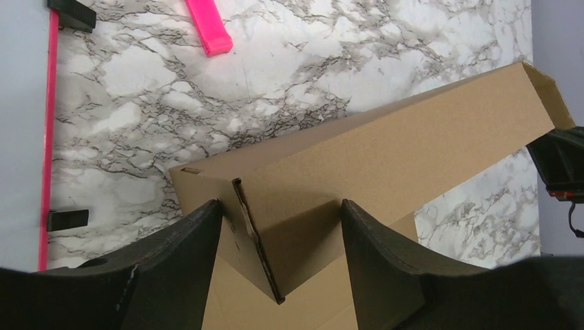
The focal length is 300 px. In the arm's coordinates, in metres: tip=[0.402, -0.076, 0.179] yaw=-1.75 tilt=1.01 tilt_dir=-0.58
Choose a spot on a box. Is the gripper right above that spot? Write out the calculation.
Box: pixel (388, 156)
Where the gripper would land: (280, 206)
Offset right in the picture ≈ 0.056 m
Offset up in the picture ≈ 0.025 m
Picture right, in the arm's axes = (cos(yaw), sin(yaw)) = (cos(-1.75), sin(-1.75)) = (-0.178, -0.984)
Picture up, in the arm's axes = (-sin(yaw), cos(yaw)) = (0.984, -0.178)
Move = offset right × picture right + offset up × picture up = 0.056 × (-0.178, -0.984) + 0.025 × (0.984, -0.178) = (0.015, -0.060) m
Goal = tip + move = (0.402, -0.076) + (0.015, -0.060) = (0.417, -0.136) m
Length of the move = √(0.015² + (-0.060)²) = 0.062 m
Lined up (within 0.02 m)? 0.062 ≥ 0.02, so no
